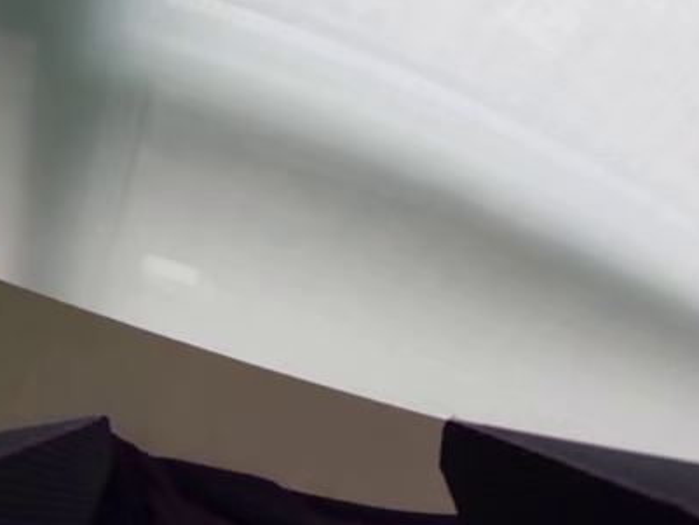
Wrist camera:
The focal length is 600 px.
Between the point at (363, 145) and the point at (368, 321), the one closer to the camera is the point at (363, 145).
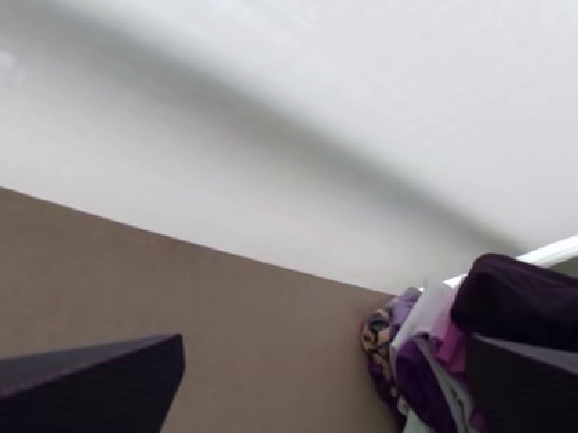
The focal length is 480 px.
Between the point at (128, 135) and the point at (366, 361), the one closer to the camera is the point at (128, 135).
